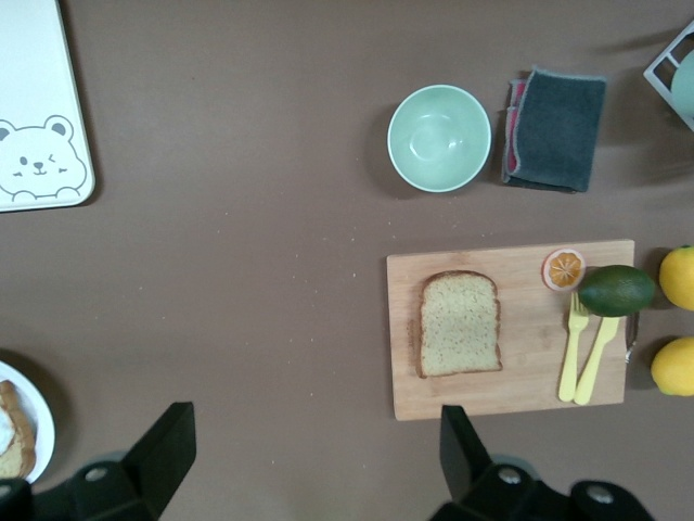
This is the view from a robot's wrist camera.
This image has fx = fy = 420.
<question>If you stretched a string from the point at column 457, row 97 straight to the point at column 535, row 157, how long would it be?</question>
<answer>126 mm</answer>
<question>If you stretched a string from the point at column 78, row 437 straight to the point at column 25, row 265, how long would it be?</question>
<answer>262 mm</answer>
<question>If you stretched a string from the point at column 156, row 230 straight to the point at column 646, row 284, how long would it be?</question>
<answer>622 mm</answer>
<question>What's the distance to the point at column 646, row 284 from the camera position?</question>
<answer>503 mm</answer>
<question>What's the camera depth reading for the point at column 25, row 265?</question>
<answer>561 mm</answer>
